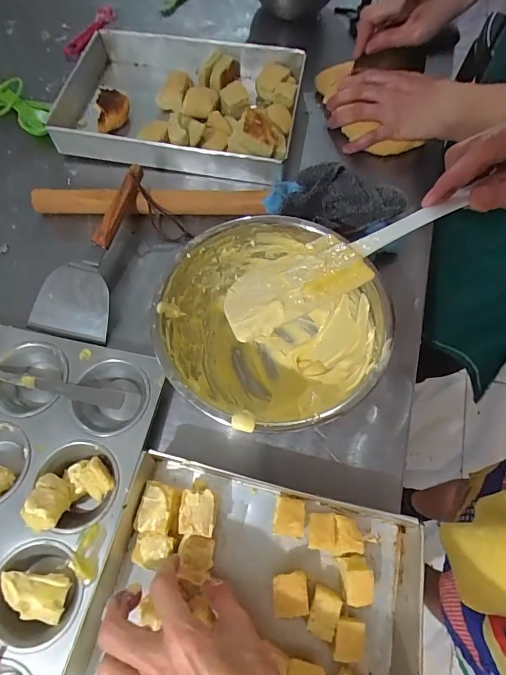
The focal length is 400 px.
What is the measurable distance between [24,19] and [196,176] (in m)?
0.422

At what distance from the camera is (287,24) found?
66.2 centimetres

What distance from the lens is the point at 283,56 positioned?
554mm

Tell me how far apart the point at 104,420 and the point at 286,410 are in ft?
0.574

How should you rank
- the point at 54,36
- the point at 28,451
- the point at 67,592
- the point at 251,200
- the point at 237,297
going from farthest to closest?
1. the point at 54,36
2. the point at 251,200
3. the point at 28,451
4. the point at 67,592
5. the point at 237,297

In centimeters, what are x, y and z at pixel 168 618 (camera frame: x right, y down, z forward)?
(-5.4, 17.9, 25.5)

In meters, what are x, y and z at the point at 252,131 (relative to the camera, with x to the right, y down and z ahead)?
(0.000, -0.241, 0.470)

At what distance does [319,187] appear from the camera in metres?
0.437

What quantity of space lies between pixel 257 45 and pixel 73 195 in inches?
12.76

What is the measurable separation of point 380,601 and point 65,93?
2.189 feet

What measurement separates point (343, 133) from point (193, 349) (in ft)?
1.214

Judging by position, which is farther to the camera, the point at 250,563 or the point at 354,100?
the point at 354,100

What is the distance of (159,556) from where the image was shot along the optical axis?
320 millimetres

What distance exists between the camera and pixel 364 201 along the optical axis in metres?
0.449

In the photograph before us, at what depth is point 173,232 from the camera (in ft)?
1.599

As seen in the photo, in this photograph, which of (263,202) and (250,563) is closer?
(250,563)

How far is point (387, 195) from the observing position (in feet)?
1.504

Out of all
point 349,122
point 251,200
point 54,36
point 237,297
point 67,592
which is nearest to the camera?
point 237,297

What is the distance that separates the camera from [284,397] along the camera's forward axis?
0.393m

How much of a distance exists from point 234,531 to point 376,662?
14.5cm

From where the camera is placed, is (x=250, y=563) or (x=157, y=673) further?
(x=250, y=563)

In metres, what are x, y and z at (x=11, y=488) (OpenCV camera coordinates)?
(-0.214, 0.133, 0.354)

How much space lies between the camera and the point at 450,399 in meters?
1.149
